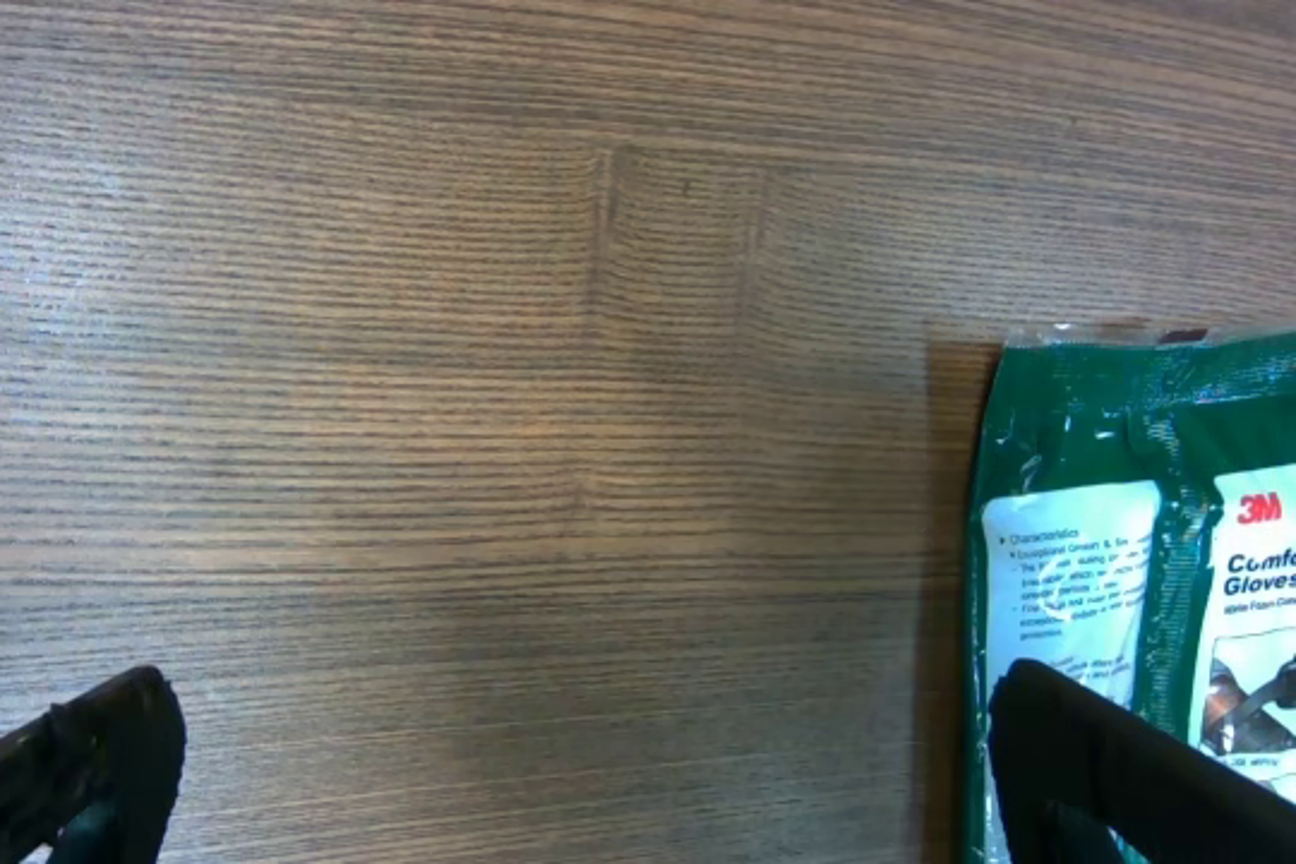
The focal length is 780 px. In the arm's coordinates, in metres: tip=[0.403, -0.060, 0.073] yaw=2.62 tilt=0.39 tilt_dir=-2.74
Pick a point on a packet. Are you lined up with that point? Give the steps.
Packet: pixel (1165, 459)
Where the gripper would land: (494, 528)
Offset right in the picture ≈ 0.180 m
Offset up in the picture ≈ 0.011 m
Picture right, in the arm's axes = (cos(yaw), sin(yaw)) = (cos(2.62), sin(2.62)) = (-0.867, 0.498)
Picture up, in the arm's axes = (-sin(yaw), cos(yaw)) = (-0.498, -0.867)
Move = offset right × picture right + offset up × picture up = 0.180 × (-0.867, 0.498) + 0.011 × (-0.498, -0.867) = (-0.162, 0.080) m
Target = tip + move = (0.403, -0.060) + (-0.162, 0.080) = (0.241, 0.020) m
Distance to move = √((-0.162)² + 0.080²) = 0.181 m
Lined up (within 0.02 m)? 0.181 ≥ 0.02, so no
